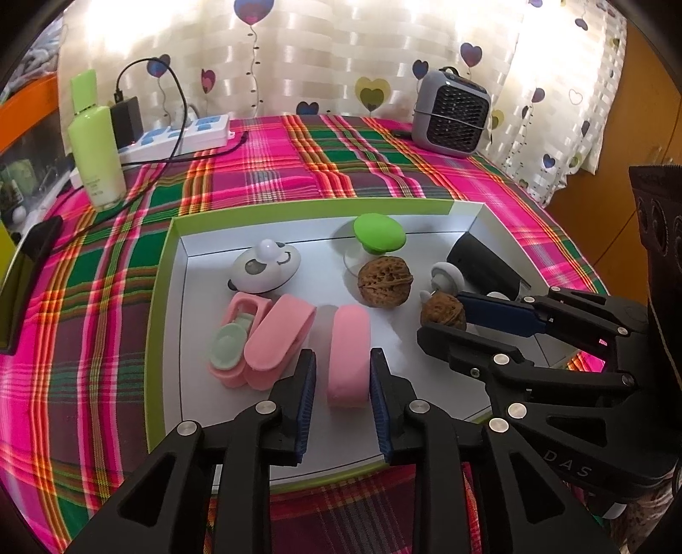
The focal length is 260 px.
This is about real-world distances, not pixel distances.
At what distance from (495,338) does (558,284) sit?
13.8 cm

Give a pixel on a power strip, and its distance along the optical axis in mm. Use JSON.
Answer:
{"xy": [160, 148], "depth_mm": 231}

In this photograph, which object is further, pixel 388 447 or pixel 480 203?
pixel 480 203

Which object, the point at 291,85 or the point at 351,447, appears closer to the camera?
the point at 351,447

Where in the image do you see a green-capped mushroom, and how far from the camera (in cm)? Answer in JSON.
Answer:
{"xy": [380, 232], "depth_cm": 15.2}

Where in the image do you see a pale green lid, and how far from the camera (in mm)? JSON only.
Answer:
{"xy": [232, 341], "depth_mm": 107}

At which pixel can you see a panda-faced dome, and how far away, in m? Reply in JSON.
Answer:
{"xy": [264, 269], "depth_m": 0.133}

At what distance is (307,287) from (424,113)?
313 mm

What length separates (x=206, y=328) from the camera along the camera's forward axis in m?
0.130

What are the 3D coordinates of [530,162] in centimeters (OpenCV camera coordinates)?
(62.3, -42.1, 62.1)

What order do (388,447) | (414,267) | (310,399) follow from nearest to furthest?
1. (388,447)
2. (310,399)
3. (414,267)

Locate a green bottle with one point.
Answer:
(96, 158)

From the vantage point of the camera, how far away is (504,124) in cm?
48.2

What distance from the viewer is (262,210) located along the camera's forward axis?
0.148 metres

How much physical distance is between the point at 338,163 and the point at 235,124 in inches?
8.14

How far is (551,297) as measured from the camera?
12.2 cm

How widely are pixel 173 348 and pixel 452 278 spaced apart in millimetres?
161

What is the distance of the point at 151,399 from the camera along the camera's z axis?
7.5 centimetres

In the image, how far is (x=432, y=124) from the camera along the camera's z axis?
0.987 ft

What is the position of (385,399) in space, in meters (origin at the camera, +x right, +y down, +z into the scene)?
(0.015, 0.037, 0.083)

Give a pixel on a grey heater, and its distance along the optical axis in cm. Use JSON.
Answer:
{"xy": [452, 113], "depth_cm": 28.6}

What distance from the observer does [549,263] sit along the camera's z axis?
8.84 inches

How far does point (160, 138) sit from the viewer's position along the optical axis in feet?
0.770
